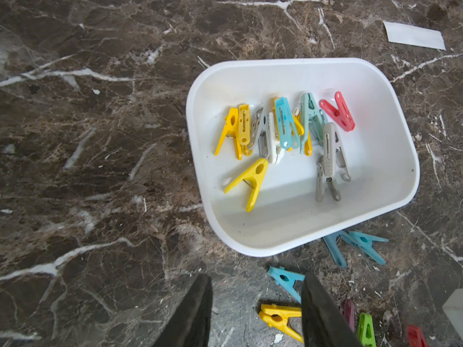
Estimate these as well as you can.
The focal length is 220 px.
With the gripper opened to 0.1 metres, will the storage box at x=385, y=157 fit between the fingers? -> No
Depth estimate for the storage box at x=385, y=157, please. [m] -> 0.279 metres
